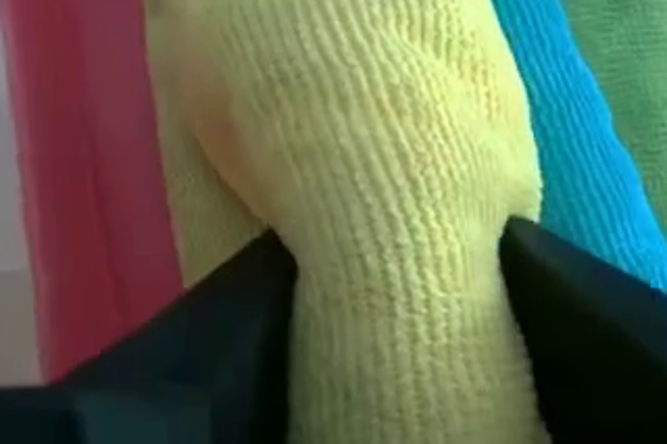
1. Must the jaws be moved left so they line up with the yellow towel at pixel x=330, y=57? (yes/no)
Yes.
